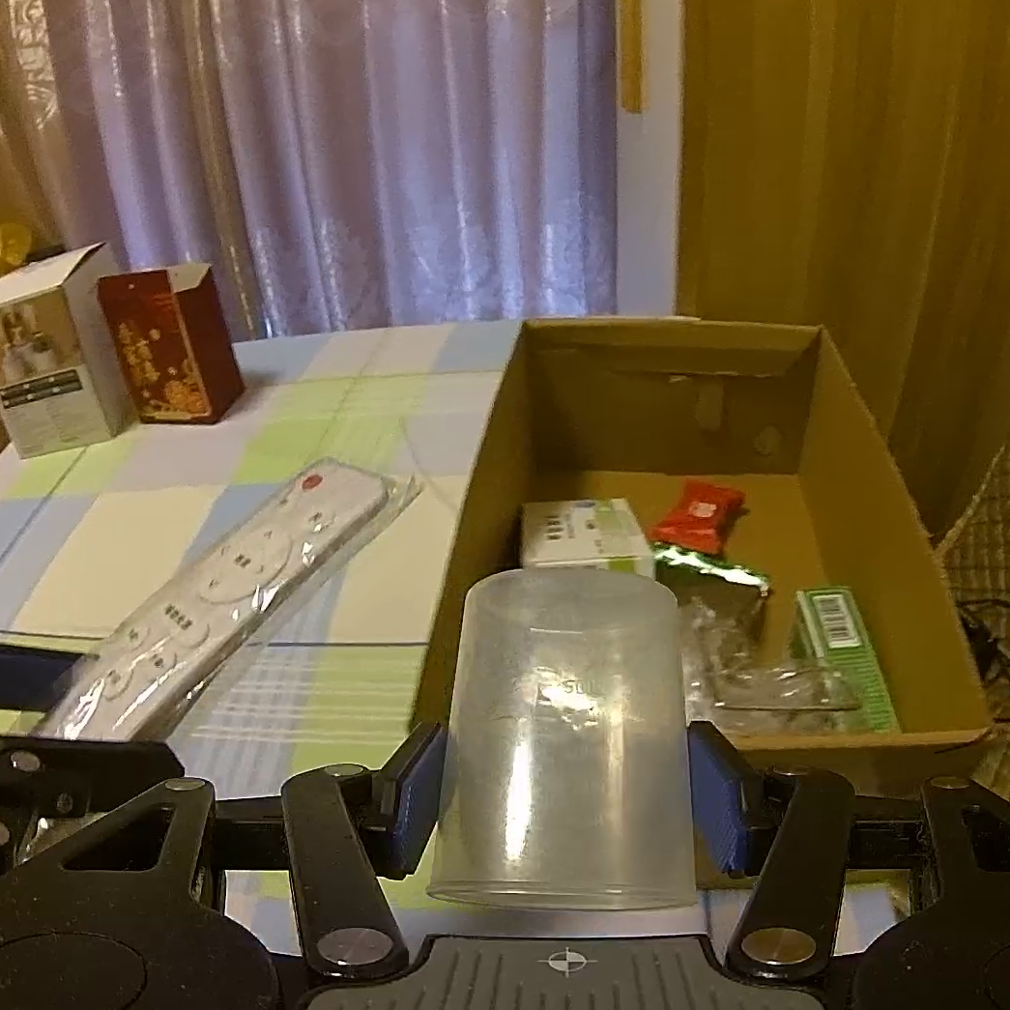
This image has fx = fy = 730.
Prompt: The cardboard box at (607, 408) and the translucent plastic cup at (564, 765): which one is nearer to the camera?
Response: translucent plastic cup

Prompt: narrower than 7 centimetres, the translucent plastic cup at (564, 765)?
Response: Yep

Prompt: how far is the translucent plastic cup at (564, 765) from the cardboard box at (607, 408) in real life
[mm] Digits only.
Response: 419

